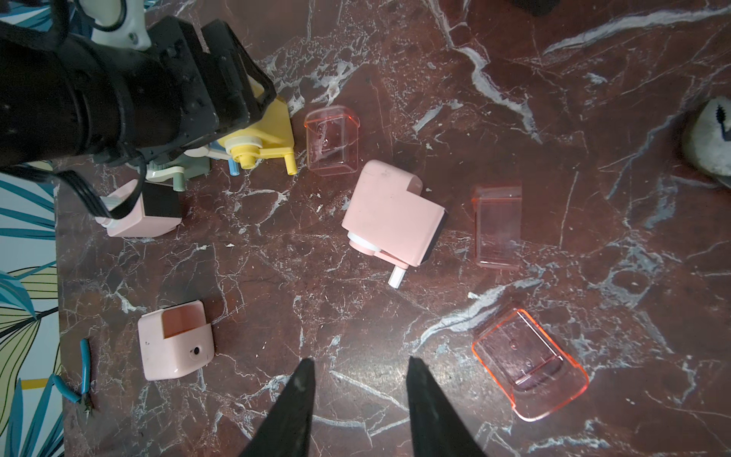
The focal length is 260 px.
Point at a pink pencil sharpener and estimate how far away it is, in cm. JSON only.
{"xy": [392, 221], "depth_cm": 21.0}
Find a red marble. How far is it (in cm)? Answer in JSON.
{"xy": [557, 100], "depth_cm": 21.8}
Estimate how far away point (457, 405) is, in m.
0.236
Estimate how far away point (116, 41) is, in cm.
16.6
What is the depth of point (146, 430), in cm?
39.4
